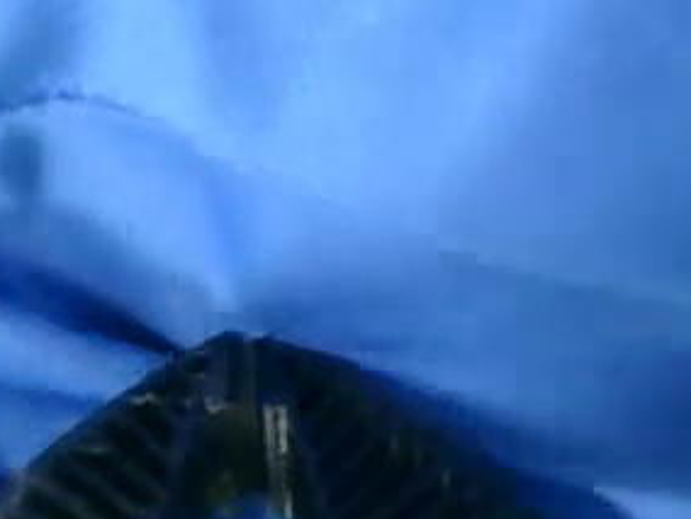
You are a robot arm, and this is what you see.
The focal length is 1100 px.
How far is the spot at pixel (115, 196) from me, looking through this camera? Roughly is fine.

The spot at pixel (115, 196) sits 11 cm from the camera.

Can you measure the spot at pixel (110, 157) to the spot at pixel (212, 201)? Roughly is fine.

The direct distance between the spot at pixel (110, 157) and the spot at pixel (212, 201) works out to 1 cm.

Give the 3D distance separating the spot at pixel (132, 196) and the spot at pixel (315, 232). Roughly is fine.

The straight-line distance between the spot at pixel (132, 196) and the spot at pixel (315, 232) is 2 cm.

Depth of the spot at pixel (315, 232) from the viewer? Roughly is fine.

The camera is separated from the spot at pixel (315, 232) by 11 cm.

Work out how far the spot at pixel (18, 427) is from the camera's viewpoint. Roughly is fine.

The camera sees the spot at pixel (18, 427) at a depth of 13 cm.

From this vantage point, how far off is the spot at pixel (132, 196)? Roughly is fine.

The camera is separated from the spot at pixel (132, 196) by 11 cm.

What is the distance between the camera and the spot at pixel (380, 439)? Roughly is fine.

The camera is separated from the spot at pixel (380, 439) by 11 cm.

